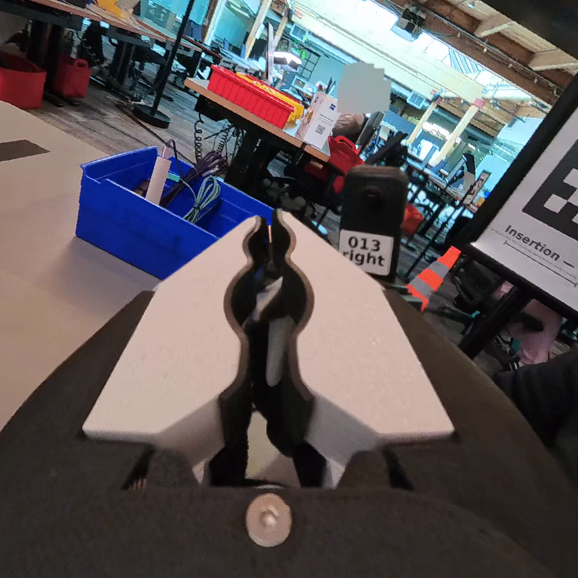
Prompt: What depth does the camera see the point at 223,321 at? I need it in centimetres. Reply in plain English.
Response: It's roughly 8.5 centimetres from the lens.

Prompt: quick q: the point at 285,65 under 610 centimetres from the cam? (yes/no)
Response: Yes

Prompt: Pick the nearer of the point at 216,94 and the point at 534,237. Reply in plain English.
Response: the point at 534,237

